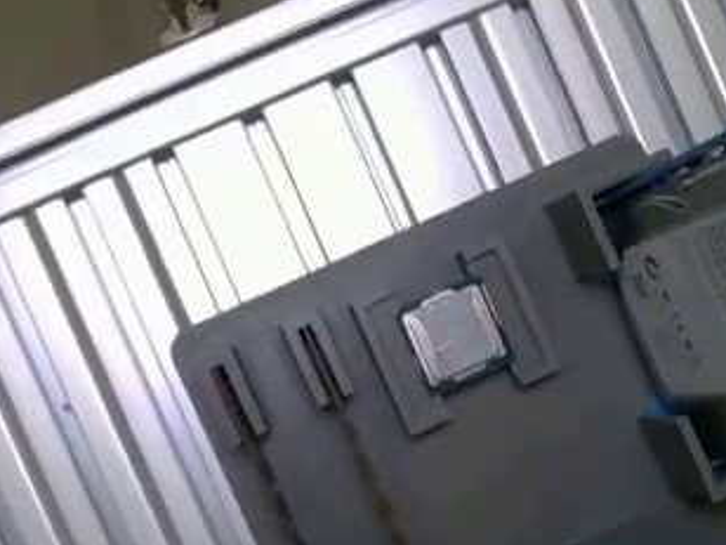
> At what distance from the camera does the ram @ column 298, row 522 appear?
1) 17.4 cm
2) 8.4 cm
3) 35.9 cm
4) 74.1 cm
3
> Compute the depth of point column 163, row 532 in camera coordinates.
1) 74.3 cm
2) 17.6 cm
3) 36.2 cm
3
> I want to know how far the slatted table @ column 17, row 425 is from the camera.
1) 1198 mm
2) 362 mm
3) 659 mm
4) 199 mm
2
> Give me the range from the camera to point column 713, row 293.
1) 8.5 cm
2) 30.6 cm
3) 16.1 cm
2
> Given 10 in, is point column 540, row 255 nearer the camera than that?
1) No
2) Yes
1
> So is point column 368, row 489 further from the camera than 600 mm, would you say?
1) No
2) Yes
1
